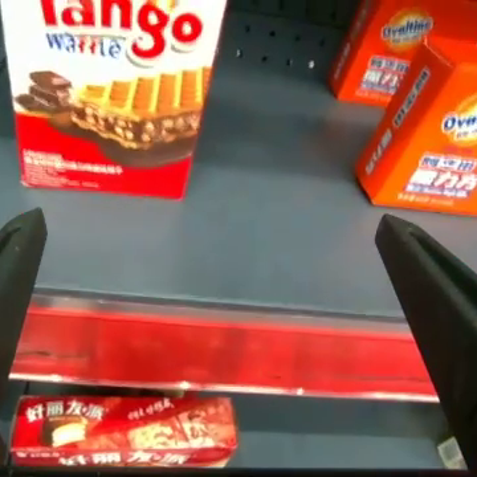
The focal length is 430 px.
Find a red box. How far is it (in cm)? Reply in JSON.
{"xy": [121, 431], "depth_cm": 48.2}
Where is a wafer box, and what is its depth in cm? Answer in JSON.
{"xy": [111, 93], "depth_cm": 22.7}
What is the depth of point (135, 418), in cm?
49.3
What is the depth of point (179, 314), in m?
0.22
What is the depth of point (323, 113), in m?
0.40
